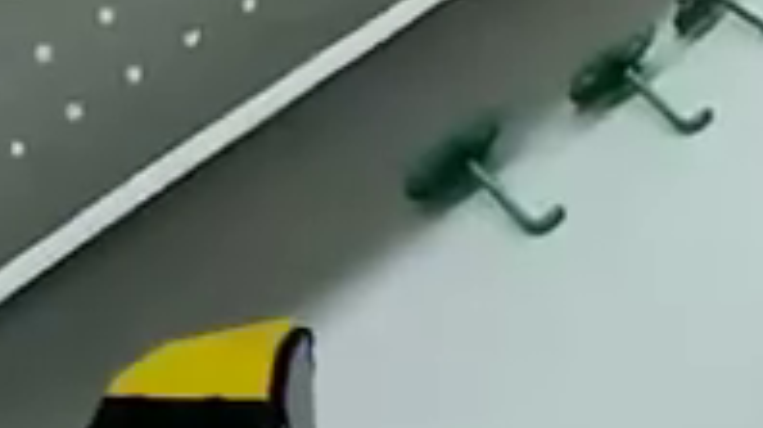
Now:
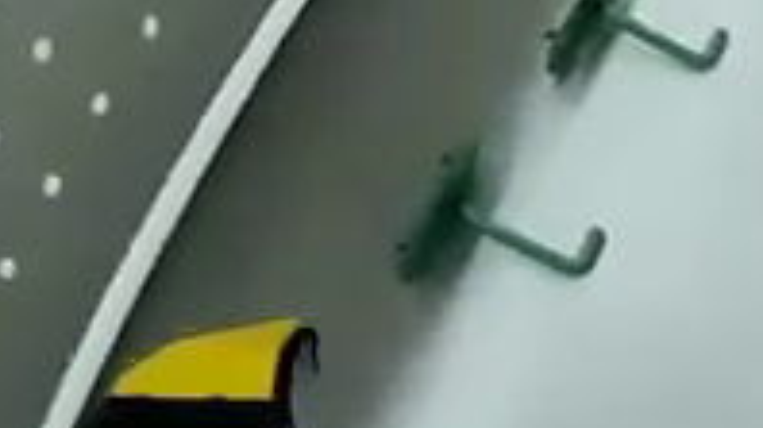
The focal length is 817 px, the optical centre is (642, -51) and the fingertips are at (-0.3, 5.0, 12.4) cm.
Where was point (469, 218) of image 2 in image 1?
[474, 172]
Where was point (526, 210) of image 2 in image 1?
[517, 181]
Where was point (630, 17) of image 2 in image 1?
[647, 85]
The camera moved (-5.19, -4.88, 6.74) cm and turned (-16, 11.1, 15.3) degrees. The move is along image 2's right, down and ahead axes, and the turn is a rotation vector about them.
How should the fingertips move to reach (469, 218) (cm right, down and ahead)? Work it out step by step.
Match in image 1: (474, 172)
Lens distortion: significant, but it mostly cancels in the depth
Without the rotation = (474, 172) rotated by (16, -11.1, -15.3) degrees = (349, 4)
Shift in y = 4 - 218 = -214 px
Pixels from centre = 4 - (-51) = 55 px
Depth = (focal length × move down - pixels from centre × move ahead) / shift = (817 × (-4.88) - 55 × 6.74) / (-214) = (-3986.96 - 370.7) / (-214) = -4357.66 / (-214) = 20.4 cm
Right of the camera ≈ -4.6 cm
Down from the camera ≈ 7.1 cm
Offset = (right, down, depth) - fingertips = (-4.6, 7.1, 20.4) - (-0.3, 5.0, 12.4) = (-4.3, 2.1, 8.0) cm
Between the fingers? no
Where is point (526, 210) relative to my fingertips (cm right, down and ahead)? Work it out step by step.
Match in image 1: (517, 181)
Lens distortion: small
Without the rotation = (517, 181) rotated by (16, -11.1, -15.3) degrees = (395, -1)
Shift in y = -1 - 210 = -211 px
Pixels from centre = -1 - (-51) = 50 px
Depth = (focal length × move down - pixels from centre × move ahead) / shift = (817 × (-4.88) - 50 × 6.74) / (-211) = (-3986.96 - 337) / (-211) = -4323.96 / (-211) = 20.5 cm
Right of the camera ≈ -3.0 cm
Down from the camera ≈ 6.8 cm
Offset = (right, down, depth) - fingertips = (-3.0, 6.8, 20.5) - (-0.3, 5.0, 12.4) = (-2.7, 1.8, 8.1) cm
Between the fingers? no
